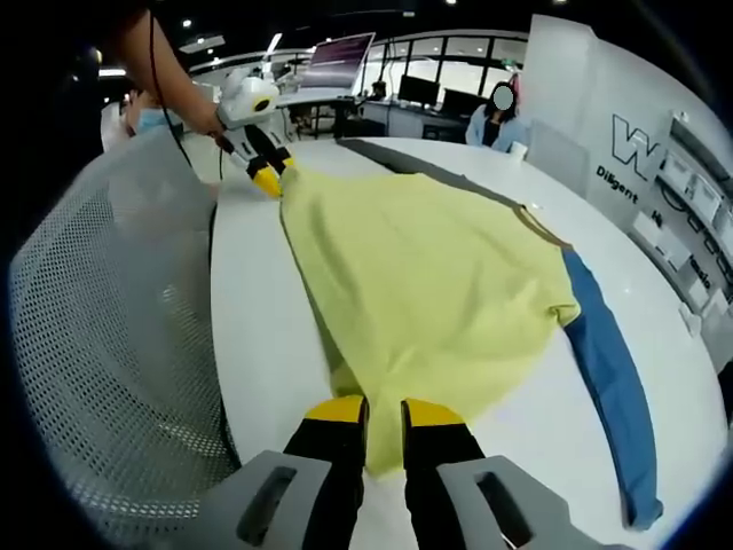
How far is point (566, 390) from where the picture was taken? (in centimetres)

15 centimetres.

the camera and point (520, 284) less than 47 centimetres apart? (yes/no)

Yes.

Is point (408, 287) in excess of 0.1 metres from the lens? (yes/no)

Yes.

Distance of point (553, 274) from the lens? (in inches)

10 inches.

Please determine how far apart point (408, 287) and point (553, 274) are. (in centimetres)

20 centimetres.

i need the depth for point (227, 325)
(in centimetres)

16 centimetres.

